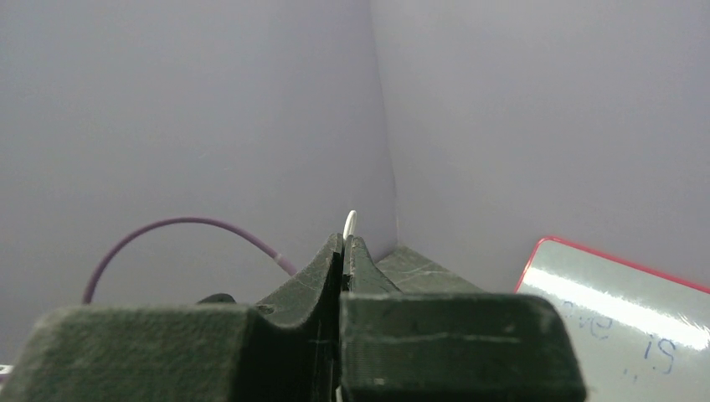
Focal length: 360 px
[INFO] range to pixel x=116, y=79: 22.2 inches.
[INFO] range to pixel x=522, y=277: 27.5 inches.
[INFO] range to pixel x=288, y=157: 31.3 inches.
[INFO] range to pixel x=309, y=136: 32.0 inches.
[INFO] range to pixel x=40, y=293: 22.9 inches.
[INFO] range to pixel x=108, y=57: 21.6 inches.
